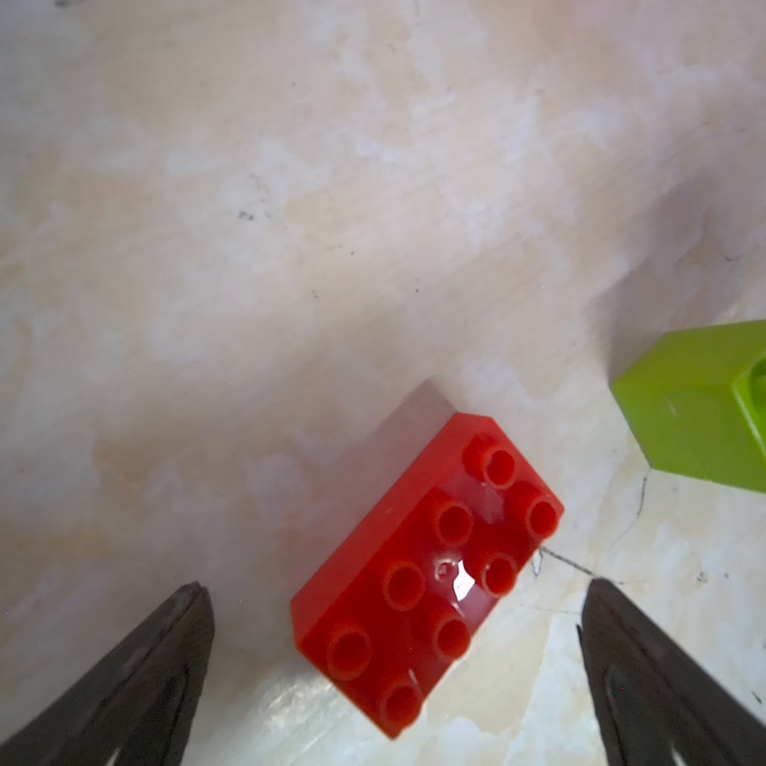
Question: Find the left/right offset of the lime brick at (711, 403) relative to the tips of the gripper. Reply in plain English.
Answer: The left/right gap between the gripper fingers and the lime brick at (711, 403) measures 8.1cm to the right.

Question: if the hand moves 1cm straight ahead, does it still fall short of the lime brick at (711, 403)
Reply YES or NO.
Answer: YES.

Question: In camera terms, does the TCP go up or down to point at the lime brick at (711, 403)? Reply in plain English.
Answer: To point right at the lime brick at (711, 403), the image-frame shift for the gripper is up.

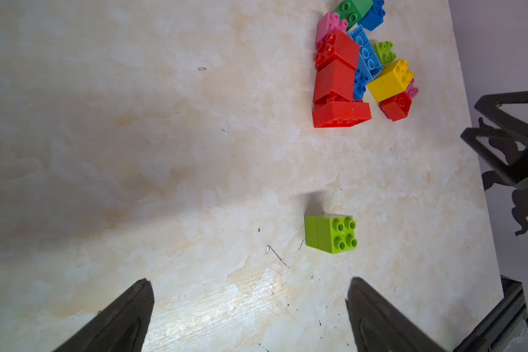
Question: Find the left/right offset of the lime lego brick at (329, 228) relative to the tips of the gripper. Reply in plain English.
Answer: The left/right gap between the gripper fingers and the lime lego brick at (329, 228) measures 7.9cm to the right.

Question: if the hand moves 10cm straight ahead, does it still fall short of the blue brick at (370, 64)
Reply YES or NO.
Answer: YES.

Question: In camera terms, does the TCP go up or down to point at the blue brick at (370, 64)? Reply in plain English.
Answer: To point right at the blue brick at (370, 64), the image-frame shift for the gripper is up.

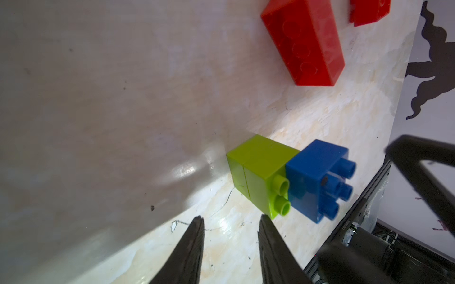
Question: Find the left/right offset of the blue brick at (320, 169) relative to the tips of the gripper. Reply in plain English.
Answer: The left/right gap between the gripper fingers and the blue brick at (320, 169) measures 4.7cm to the right.

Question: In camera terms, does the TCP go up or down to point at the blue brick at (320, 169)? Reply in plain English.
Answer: To point right at the blue brick at (320, 169), the image-frame shift for the gripper is up.

